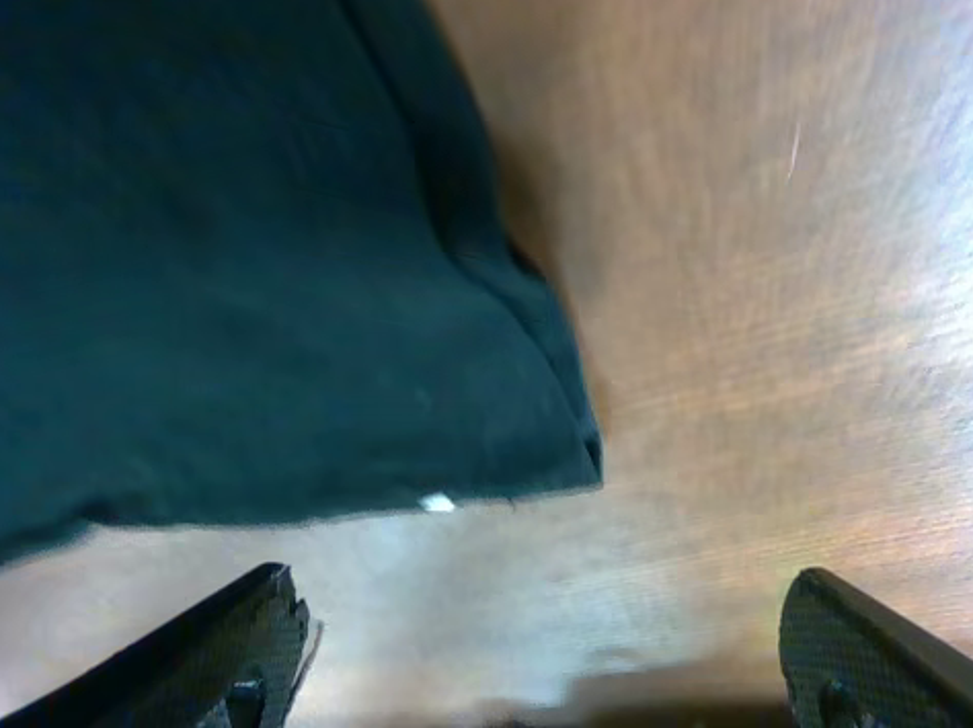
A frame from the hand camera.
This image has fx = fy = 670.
> Determine whether the gripper is lined up with the dark fabric at column 228, row 329 to a tolerance of 2 inches. Yes or no?
No
> Along the approach direction, how far must the gripper still advance to reach the dark fabric at column 228, row 329 (inches)?
2.9 inches
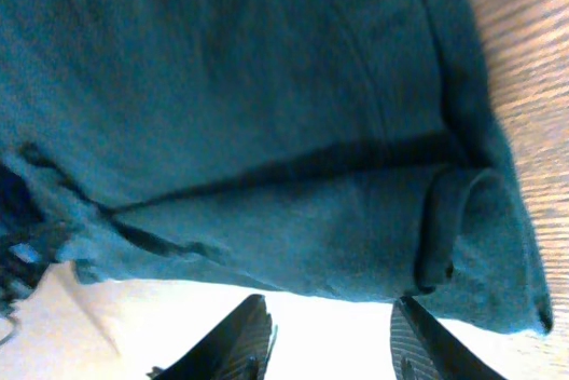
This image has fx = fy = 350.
> Along the approach direction, how far must the gripper still advance to reach the navy garment at column 257, row 135 (inches)?
2.8 inches
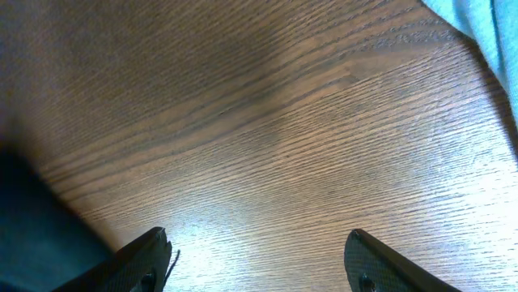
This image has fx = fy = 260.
> Along the approach direction, how far must the gripper still advance to reach the fabric at column 484, row 19 (inches)?
1.5 inches
